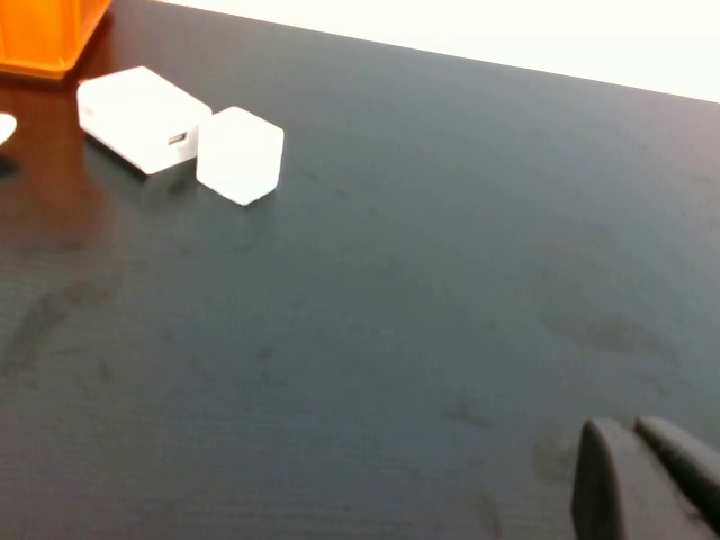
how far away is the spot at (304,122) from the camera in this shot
43.1cm
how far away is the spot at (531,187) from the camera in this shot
42.3cm
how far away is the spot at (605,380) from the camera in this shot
30.5cm
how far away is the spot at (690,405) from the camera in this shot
30.3cm
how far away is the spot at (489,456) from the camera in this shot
26.2cm
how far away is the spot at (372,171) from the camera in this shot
40.1cm
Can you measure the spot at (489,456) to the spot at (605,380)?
7.7cm
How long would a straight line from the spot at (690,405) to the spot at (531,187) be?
17.0cm
